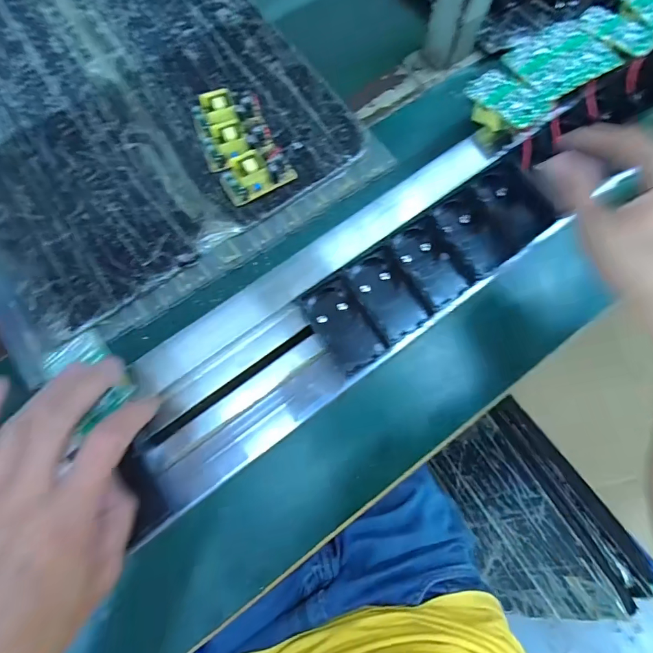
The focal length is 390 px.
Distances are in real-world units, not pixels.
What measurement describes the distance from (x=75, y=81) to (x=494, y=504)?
3.214 feet

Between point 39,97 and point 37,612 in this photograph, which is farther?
point 39,97

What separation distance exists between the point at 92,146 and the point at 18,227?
10.6 centimetres

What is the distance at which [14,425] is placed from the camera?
0.694 feet

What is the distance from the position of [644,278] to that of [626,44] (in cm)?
24.4

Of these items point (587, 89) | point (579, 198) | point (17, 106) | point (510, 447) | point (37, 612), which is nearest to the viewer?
point (37, 612)

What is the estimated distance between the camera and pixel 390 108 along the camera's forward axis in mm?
425

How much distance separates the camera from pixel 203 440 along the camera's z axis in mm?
290

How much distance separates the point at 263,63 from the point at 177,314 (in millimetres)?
283

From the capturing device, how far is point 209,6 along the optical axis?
44.0cm

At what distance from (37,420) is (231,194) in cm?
25.1

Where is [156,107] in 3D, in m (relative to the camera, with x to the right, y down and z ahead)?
(-0.174, -0.224, 0.404)

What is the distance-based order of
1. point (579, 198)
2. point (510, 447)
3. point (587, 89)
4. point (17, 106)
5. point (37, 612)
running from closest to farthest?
point (37, 612) → point (579, 198) → point (587, 89) → point (17, 106) → point (510, 447)

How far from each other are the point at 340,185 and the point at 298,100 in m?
0.106

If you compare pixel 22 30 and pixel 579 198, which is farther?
pixel 22 30

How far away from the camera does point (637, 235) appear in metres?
0.227

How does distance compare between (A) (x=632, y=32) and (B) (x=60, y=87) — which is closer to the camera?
(A) (x=632, y=32)

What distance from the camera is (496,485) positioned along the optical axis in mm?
810

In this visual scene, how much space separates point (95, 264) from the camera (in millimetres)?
362

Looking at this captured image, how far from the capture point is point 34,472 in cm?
20.5

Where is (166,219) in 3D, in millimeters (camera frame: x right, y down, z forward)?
(-151, -101, 372)

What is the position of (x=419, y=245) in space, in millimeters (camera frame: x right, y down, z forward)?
(76, -66, 323)

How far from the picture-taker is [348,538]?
16.77 inches
